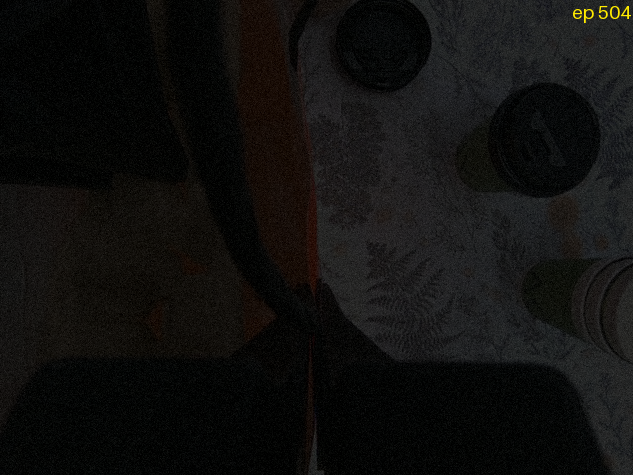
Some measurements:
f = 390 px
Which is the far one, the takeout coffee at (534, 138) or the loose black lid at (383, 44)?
Looks like the loose black lid.
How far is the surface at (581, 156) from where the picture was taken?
The camera is 11.9 inches from the surface at (581, 156).
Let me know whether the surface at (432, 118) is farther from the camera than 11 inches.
yes
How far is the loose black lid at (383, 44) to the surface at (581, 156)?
Approximately 8.3 inches.
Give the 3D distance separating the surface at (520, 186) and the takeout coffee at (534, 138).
1.5 inches
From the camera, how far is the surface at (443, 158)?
16.2 inches, roughly.
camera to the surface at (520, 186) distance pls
Its depth is about 12.1 inches.
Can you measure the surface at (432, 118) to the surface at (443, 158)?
Approximately 1.8 inches.
